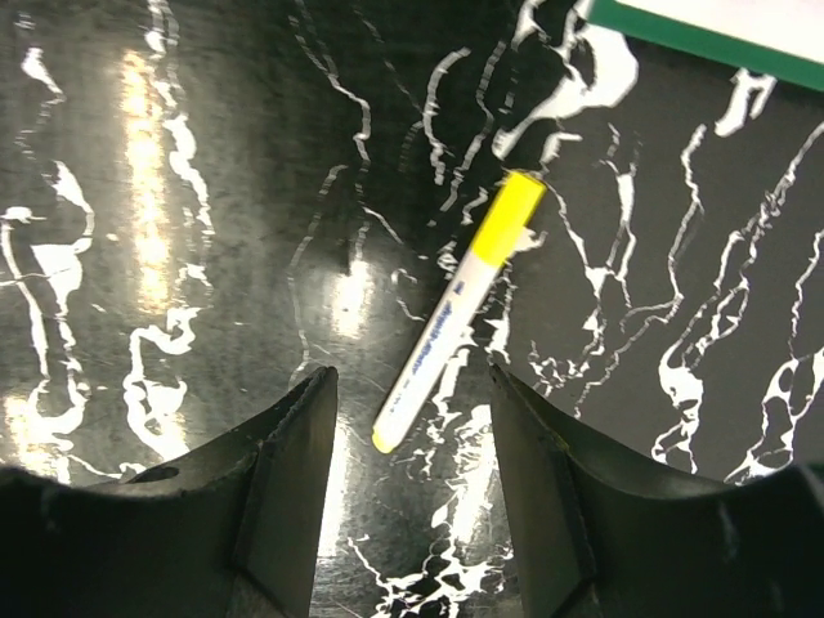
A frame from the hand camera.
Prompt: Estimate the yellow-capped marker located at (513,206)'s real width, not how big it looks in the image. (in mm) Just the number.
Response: 13

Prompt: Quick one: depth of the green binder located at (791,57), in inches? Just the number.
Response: 6.0

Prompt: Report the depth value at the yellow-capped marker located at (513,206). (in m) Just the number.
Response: 0.163

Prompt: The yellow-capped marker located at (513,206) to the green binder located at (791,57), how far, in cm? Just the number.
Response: 9.4

